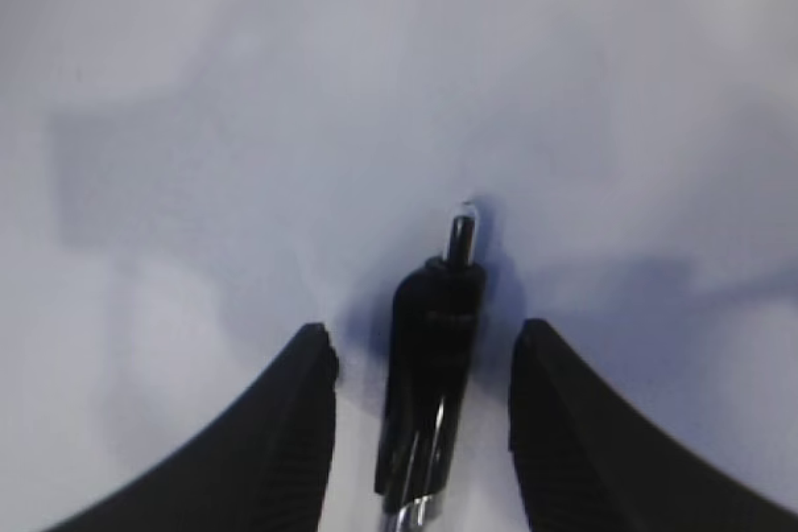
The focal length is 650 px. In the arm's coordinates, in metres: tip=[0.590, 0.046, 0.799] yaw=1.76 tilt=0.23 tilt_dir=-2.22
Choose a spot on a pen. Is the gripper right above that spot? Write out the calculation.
Pen: pixel (434, 407)
Where the gripper would land: (418, 340)
Error right in the image ≈ 0.003 m
Error up in the image ≈ -0.009 m
Image right, in the arm's axes = (cos(yaw), sin(yaw)) = (cos(1.76), sin(1.76)) = (-0.188, 0.982)
Image up, in the arm's axes = (-sin(yaw), cos(yaw)) = (-0.982, -0.188)
Move = error right × image right + error up × image up = 0.003 × (-0.188, 0.982) + (-0.009) × (-0.982, -0.188) = (0.008, 0.005) m
Goal = tip + move = (0.590, 0.046) + (0.008, 0.005) = (0.598, 0.051) m
Length of the move = √(0.008² + 0.005²) = 0.009 m
Lined up (within 0.02 m)? 0.009 < 0.02, so yes
